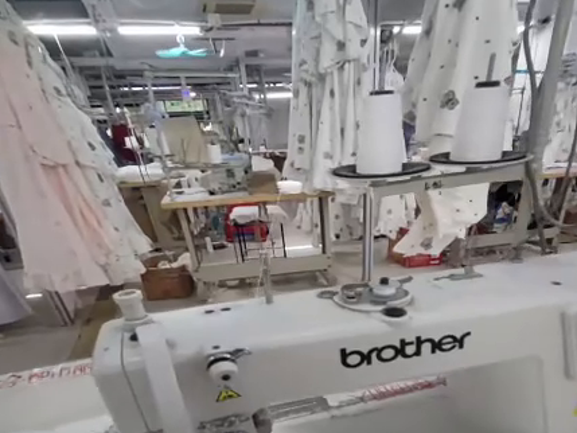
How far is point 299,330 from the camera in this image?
0.776 ft

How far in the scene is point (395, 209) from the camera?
2.86 m

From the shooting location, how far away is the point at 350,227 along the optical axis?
3091 millimetres

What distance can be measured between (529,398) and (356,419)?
0.586ft

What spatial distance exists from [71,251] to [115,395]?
1.84m

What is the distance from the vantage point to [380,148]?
1.714ft

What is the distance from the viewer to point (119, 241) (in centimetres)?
197.7

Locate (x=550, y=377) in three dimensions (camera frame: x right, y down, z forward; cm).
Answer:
(20.0, 15.7, 28.0)

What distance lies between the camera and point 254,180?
233.6 centimetres

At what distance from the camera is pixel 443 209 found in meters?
1.05

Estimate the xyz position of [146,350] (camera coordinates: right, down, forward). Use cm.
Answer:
(-6.8, 8.2, 18.5)

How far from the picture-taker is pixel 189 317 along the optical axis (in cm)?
26.5

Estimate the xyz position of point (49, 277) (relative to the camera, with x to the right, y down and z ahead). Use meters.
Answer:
(-1.053, 0.353, 1.862)

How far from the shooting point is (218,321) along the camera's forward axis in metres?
0.26
